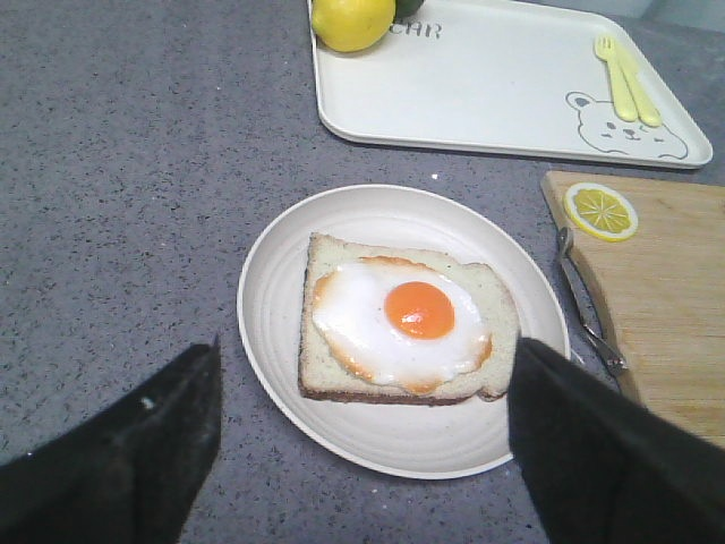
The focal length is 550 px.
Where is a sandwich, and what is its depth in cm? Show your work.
Pixel: (402, 321)
Opposite edges: (301, 314), (518, 333)
Apparent span = sqrt((518 - 301)^2 + (333 - 314)^2) = 218 px
True span: about 13.1 cm
Distance from the camera = focal length * true span / apparent span = 550 * 13.1 / 218 = 33.1 cm
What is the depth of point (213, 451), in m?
0.102
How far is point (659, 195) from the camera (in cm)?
46.2
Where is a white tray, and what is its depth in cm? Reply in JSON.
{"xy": [499, 79], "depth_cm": 55.1}
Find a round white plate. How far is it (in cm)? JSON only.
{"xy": [341, 425], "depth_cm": 29.4}
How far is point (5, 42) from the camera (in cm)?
44.1
